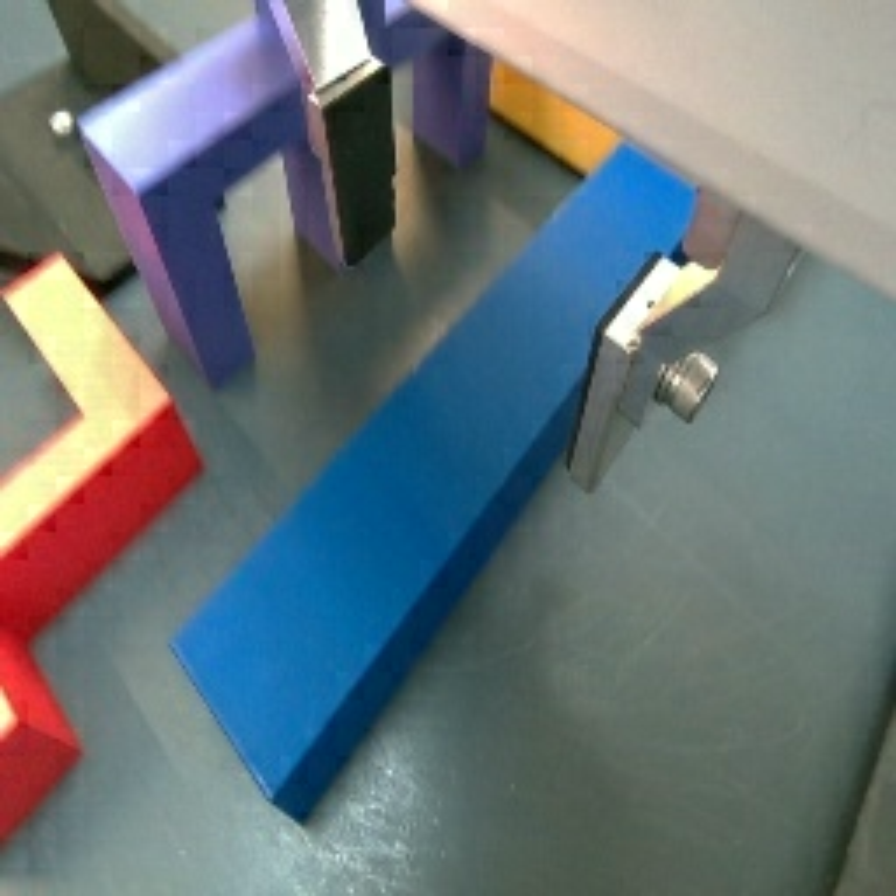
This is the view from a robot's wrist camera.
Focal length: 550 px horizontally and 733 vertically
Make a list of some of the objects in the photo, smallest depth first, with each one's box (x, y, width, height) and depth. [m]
blue rectangular block: [172, 147, 521, 672]; 0.127 m
purple block: [80, 18, 260, 367]; 0.149 m
red block: [0, 256, 200, 384]; 0.153 m
black metal bracket: [0, 0, 175, 287]; 0.231 m
yellow block: [490, 63, 130, 112]; 0.248 m

